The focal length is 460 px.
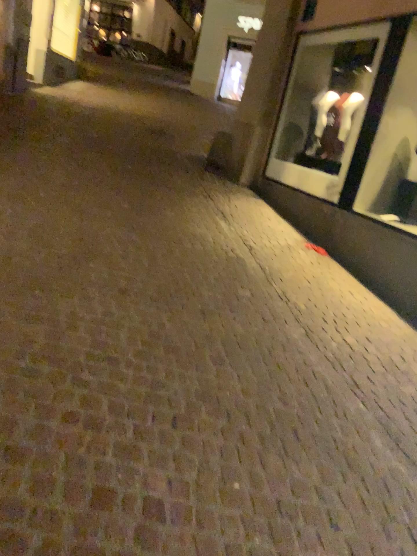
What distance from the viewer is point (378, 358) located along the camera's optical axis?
10.0ft

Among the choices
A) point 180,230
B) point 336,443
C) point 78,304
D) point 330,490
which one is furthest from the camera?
point 180,230

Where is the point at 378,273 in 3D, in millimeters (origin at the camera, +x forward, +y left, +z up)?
(4215, -1553, -16)

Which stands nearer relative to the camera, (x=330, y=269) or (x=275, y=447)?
(x=275, y=447)

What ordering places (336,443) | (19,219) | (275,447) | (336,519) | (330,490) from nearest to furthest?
(336,519) → (330,490) → (275,447) → (336,443) → (19,219)

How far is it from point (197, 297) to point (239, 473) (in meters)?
1.49

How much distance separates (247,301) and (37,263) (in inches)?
56.9

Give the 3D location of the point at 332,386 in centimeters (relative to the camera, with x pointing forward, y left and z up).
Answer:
(260, -70, -65)

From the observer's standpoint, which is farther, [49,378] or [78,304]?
[78,304]

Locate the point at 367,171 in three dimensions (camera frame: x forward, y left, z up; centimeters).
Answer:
(464, -160, 101)

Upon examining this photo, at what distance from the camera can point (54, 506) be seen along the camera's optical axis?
1.42 meters

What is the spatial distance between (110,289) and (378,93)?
3343 millimetres

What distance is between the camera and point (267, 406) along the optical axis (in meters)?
2.26

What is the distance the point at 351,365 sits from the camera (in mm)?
2893

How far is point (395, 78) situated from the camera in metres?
4.28

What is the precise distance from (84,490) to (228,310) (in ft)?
5.72

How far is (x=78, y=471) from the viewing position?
1568mm

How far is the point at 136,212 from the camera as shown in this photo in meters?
4.35

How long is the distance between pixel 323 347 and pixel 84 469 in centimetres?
185

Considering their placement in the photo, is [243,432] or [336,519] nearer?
[336,519]

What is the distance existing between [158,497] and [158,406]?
47 centimetres

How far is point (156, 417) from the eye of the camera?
76.7 inches

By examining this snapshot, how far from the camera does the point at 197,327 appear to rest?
277 centimetres
